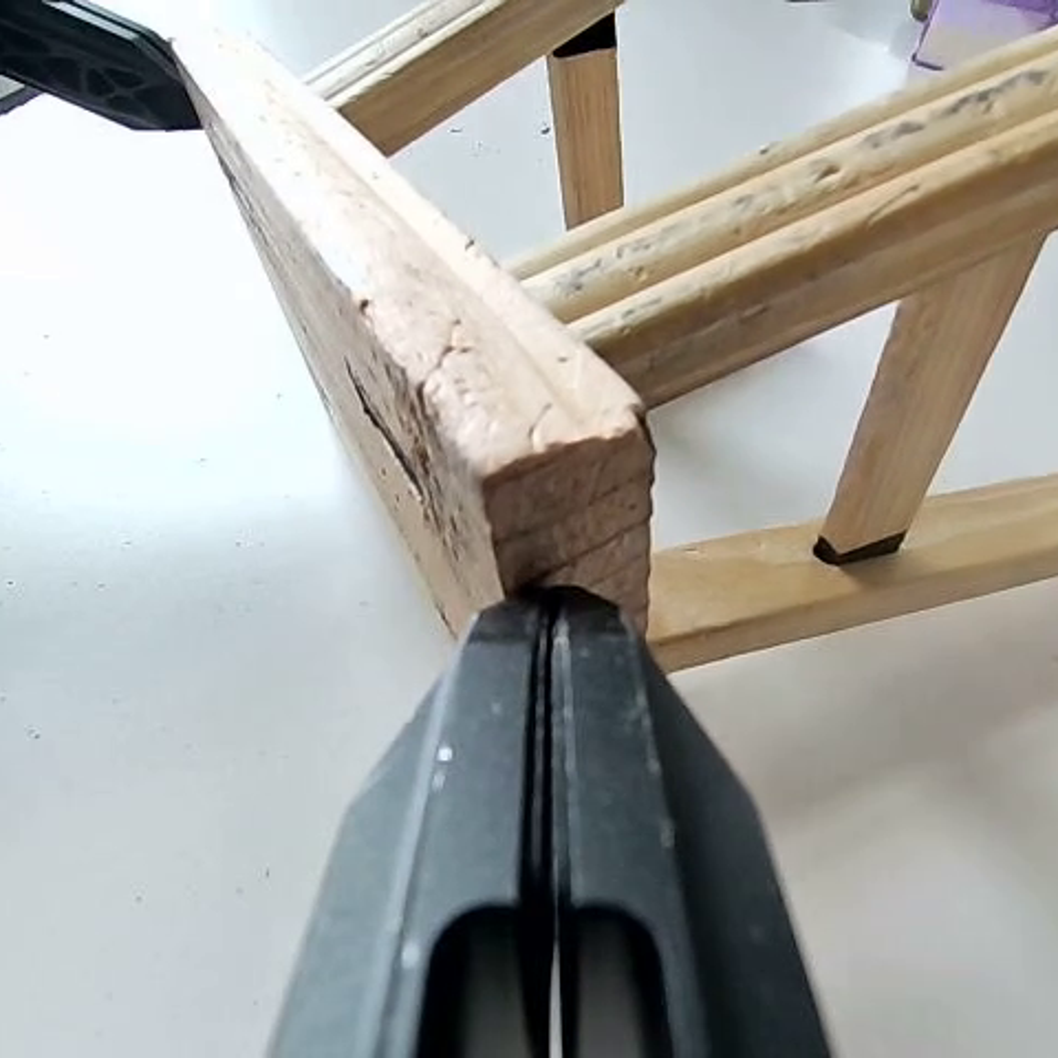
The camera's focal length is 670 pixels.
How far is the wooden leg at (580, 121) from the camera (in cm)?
24.4
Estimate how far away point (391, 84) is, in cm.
20.3
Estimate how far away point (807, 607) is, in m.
0.213
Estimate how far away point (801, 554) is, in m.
0.223
